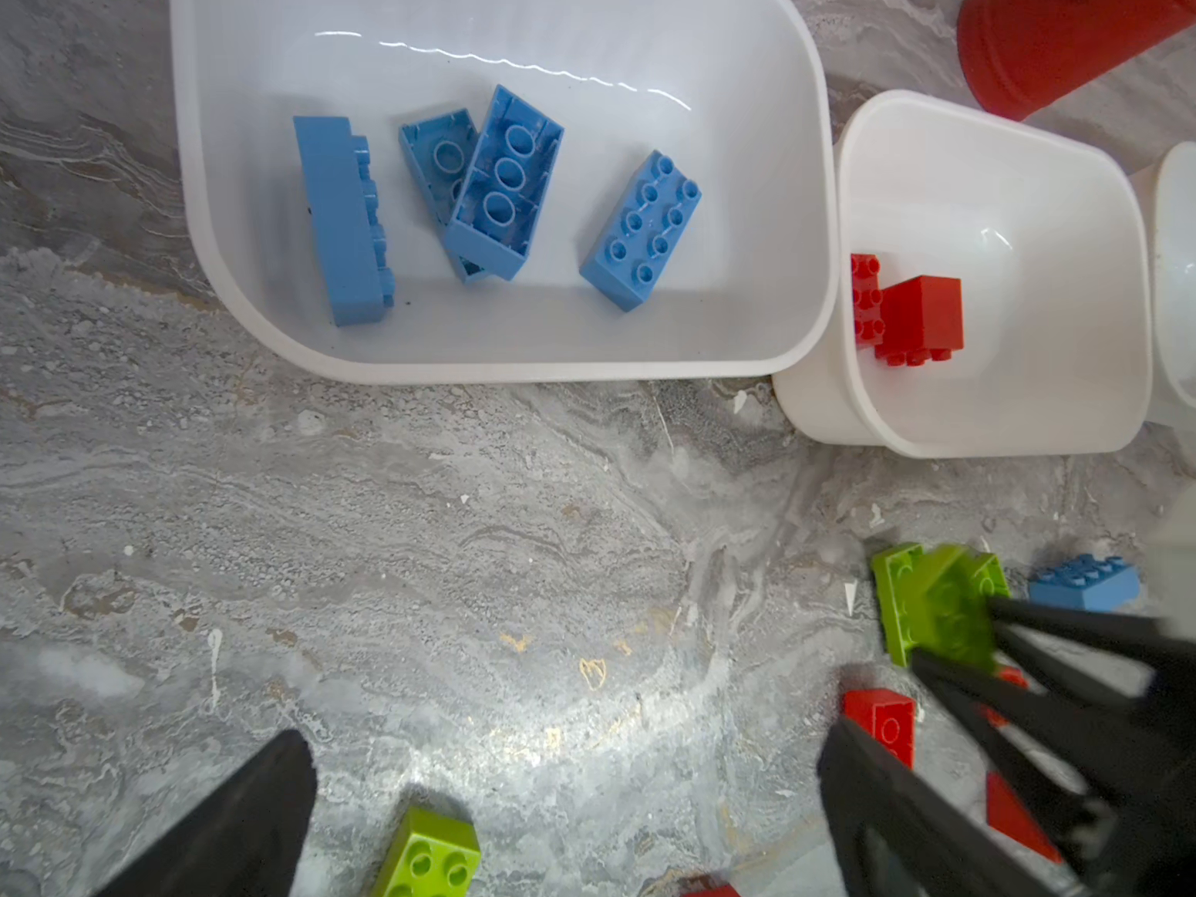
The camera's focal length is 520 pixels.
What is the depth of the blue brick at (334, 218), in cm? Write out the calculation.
Real span ~ 2.2 cm
Edge pixels: (312, 223), (375, 211)
Span in the image = sqrt((375 - 312)**2 + (223 - 211)**2) = 64 px
Depth = focal length * real span / span in the image = 520 * 2.2 / 64 = 17.9 cm
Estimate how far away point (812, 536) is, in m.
0.297
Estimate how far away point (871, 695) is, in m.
0.292
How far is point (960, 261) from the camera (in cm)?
34.4
